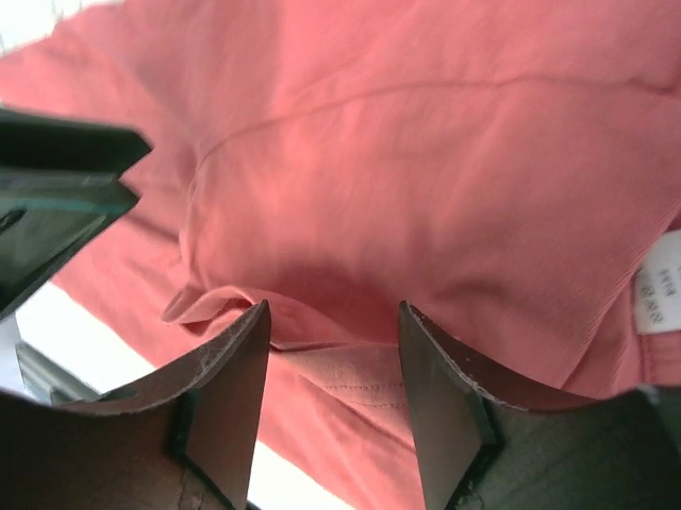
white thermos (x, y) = white thermos not found
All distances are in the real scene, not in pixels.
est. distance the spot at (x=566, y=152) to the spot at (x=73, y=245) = 17.5 cm
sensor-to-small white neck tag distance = 11.0 cm
